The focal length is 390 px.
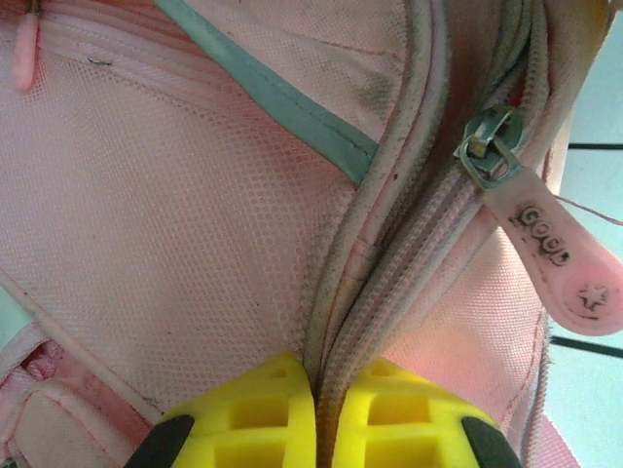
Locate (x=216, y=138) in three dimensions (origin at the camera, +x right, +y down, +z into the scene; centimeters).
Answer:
(-2.6, -2.7, 10.7)

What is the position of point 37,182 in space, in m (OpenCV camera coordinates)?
(-0.100, -0.019, 0.140)

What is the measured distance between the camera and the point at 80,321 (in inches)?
4.79

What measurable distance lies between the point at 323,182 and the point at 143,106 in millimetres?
68

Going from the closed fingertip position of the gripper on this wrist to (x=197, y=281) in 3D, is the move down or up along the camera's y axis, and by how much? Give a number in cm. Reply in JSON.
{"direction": "up", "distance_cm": 2.2}

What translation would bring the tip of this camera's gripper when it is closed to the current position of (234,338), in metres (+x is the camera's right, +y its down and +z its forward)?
(-0.021, -0.008, 0.005)

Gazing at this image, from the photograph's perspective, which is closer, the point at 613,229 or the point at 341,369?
the point at 341,369

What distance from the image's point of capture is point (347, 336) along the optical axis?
7.5 centimetres

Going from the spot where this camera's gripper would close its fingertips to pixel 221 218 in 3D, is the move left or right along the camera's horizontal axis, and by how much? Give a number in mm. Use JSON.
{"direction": "left", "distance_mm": 25}

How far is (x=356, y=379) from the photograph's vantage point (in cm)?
7.7

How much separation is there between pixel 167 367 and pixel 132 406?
0.017m

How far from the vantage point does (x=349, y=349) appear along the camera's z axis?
75mm

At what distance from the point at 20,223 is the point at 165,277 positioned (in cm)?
7.4

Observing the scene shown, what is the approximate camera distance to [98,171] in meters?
0.127

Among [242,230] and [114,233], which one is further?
[114,233]

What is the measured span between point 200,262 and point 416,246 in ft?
0.195

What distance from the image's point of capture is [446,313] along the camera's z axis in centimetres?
9.8

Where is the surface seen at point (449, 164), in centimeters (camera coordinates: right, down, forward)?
(2.8, -1.4, 7.7)

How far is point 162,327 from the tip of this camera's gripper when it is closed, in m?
0.046

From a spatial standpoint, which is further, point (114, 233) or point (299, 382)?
point (114, 233)

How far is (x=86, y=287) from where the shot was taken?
12.4cm

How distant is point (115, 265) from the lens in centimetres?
12.0

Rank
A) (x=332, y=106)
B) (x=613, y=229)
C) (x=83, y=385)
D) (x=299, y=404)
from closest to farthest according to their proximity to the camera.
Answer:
(x=299, y=404), (x=332, y=106), (x=83, y=385), (x=613, y=229)

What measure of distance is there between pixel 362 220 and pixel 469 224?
0.021m

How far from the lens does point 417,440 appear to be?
59 millimetres

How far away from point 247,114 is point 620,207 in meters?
0.179

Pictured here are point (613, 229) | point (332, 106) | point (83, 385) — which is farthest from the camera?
point (613, 229)
